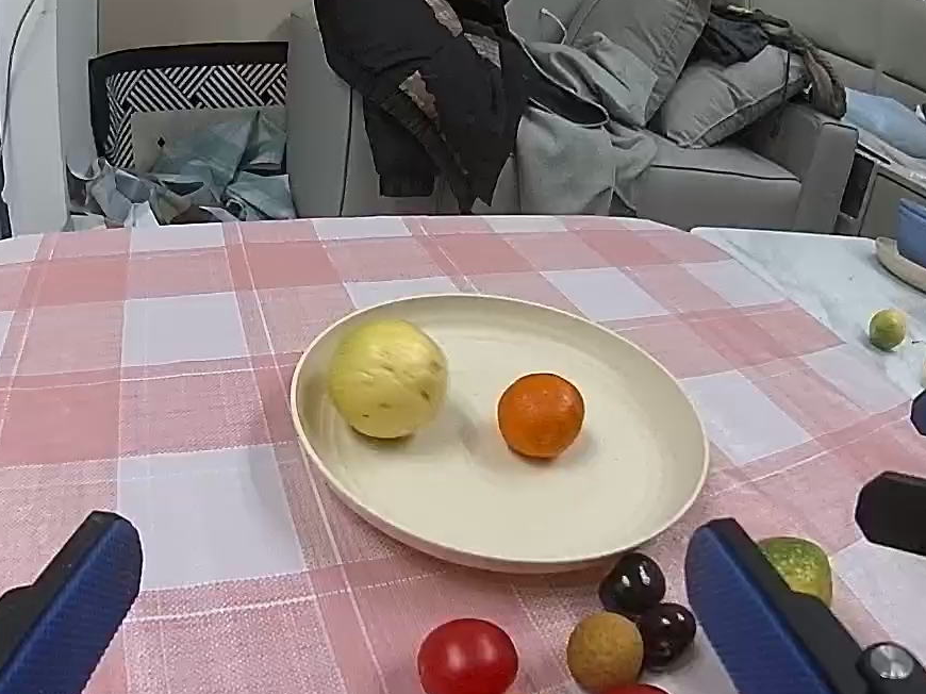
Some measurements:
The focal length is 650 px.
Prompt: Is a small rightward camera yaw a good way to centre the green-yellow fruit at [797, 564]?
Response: yes

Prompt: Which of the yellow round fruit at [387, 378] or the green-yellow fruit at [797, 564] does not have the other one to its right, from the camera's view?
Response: the green-yellow fruit

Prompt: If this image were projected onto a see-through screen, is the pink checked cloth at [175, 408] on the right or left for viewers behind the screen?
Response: right

